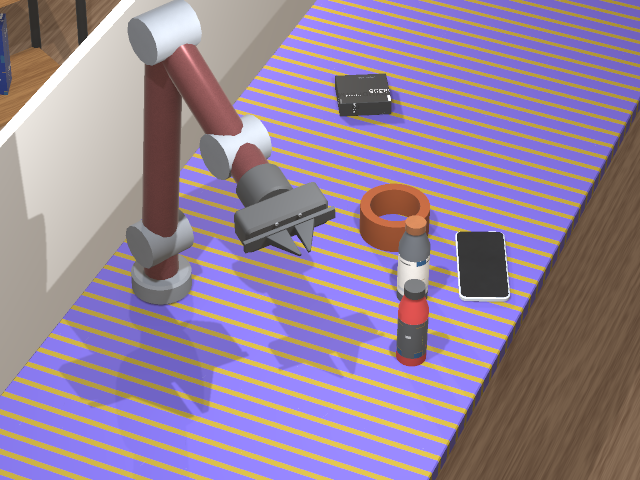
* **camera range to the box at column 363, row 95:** 3.5 meters
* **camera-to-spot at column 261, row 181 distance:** 2.9 meters
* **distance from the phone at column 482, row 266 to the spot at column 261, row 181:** 0.5 meters
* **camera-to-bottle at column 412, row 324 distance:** 3.0 meters
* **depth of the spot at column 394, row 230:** 3.3 meters
